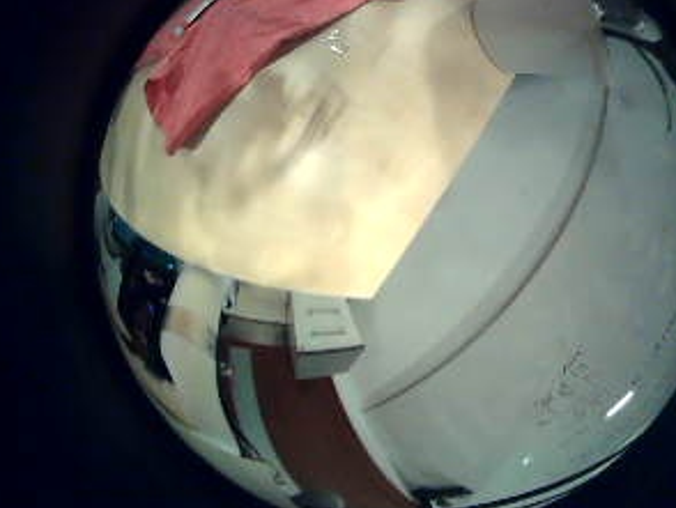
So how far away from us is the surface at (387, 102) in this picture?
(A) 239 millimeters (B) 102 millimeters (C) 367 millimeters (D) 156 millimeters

(D) 156 millimeters

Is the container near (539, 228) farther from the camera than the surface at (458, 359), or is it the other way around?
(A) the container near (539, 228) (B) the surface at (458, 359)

(B) the surface at (458, 359)

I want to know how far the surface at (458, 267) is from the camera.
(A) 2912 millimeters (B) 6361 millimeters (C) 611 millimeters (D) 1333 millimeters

(C) 611 millimeters

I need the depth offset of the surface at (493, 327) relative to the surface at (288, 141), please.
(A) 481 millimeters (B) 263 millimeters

(B) 263 millimeters

